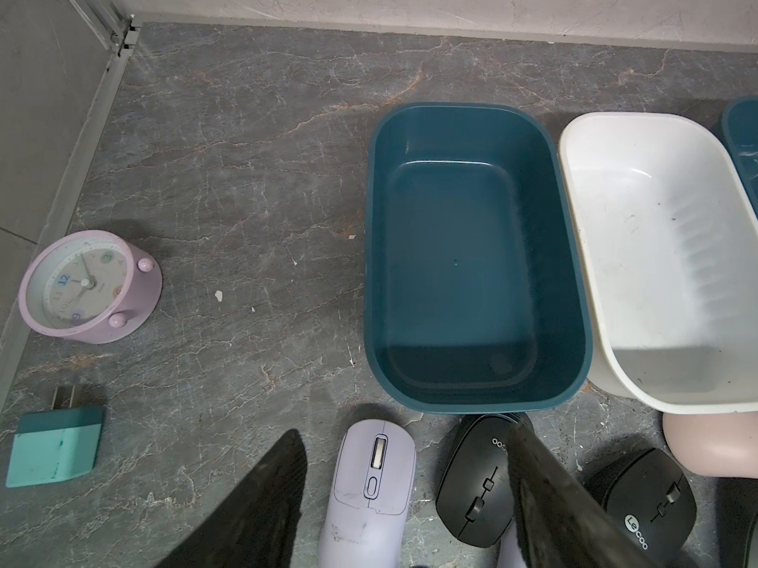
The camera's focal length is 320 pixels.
Q1. If the arm must approach the black mouse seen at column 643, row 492 from the side without crossing over the round alarm clock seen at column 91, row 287 in the image, should it come from the right or left?
A1. Right

Q2. Suppose two copies of the round alarm clock slid sideways at the same speed in opposite directions. Which way, right or left, is the one that exits the photo last going?
A2. Right

Q3. Discarding the one that sits lower in the picture, which of the round alarm clock or the black mouse is kept?
A3. The round alarm clock

Q4. Does the left side of the frame lie nearer to the black mouse than the right side does?
A4. No

